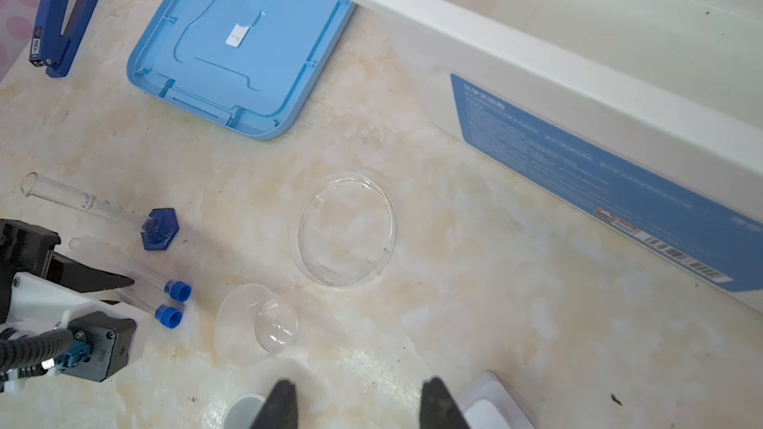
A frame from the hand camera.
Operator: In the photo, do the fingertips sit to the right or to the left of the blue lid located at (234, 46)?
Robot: right
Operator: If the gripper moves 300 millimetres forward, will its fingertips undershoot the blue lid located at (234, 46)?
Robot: Yep
